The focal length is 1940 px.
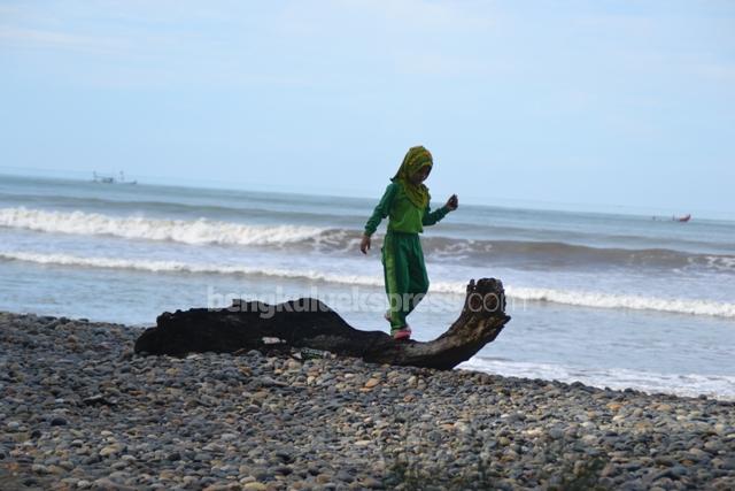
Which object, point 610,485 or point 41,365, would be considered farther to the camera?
point 41,365

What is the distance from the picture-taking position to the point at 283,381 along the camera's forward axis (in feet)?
46.8

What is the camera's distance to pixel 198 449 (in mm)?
10410

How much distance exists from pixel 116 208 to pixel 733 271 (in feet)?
105

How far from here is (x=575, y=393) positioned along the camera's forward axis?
46.5 ft

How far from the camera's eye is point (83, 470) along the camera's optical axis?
9153 mm

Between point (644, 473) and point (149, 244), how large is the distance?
39544mm

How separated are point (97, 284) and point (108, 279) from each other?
1450mm

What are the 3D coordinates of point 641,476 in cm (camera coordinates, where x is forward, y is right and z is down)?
(938, 132, 111)

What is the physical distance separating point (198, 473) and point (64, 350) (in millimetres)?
7141

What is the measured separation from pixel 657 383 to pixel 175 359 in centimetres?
494

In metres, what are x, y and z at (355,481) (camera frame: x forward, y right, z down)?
(9.19, -0.06, 1.11)

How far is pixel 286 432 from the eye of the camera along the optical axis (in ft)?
37.9

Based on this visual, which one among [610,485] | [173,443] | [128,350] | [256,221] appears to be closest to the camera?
[610,485]

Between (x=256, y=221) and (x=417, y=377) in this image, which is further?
(x=256, y=221)

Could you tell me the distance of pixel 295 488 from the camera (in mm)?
8828

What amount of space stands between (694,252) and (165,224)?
1539cm

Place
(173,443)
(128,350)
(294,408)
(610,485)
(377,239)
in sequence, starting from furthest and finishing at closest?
(377,239) > (128,350) > (294,408) > (173,443) > (610,485)

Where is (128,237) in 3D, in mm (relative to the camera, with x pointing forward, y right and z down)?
(52702, -6498, -218)

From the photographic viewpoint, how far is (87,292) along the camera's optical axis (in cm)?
2688

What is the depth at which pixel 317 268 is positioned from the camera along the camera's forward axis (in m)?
39.2

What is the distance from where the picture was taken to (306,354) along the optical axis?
1572 cm

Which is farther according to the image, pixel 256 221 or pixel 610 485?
pixel 256 221
